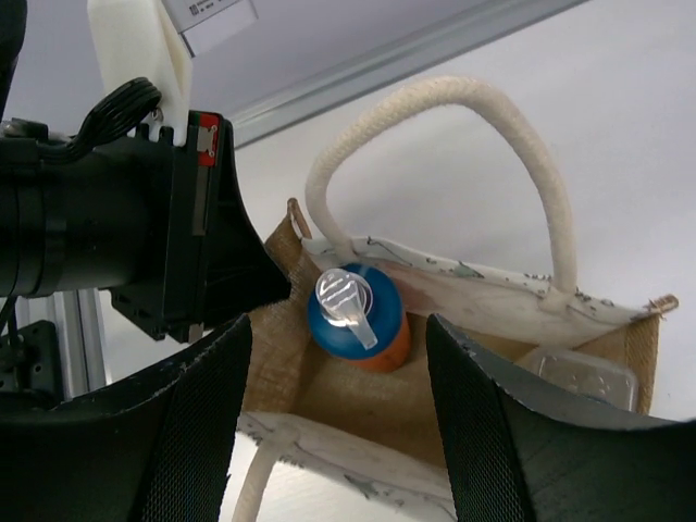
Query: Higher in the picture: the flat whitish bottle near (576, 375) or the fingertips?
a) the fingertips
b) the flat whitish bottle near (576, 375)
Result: a)
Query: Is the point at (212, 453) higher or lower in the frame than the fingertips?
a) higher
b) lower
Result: b)
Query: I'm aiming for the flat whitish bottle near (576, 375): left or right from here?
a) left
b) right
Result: b)
